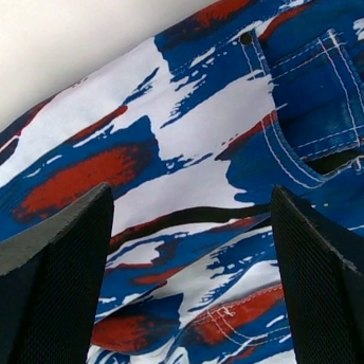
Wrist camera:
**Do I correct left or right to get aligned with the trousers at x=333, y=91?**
right

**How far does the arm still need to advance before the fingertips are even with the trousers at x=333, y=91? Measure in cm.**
6.7

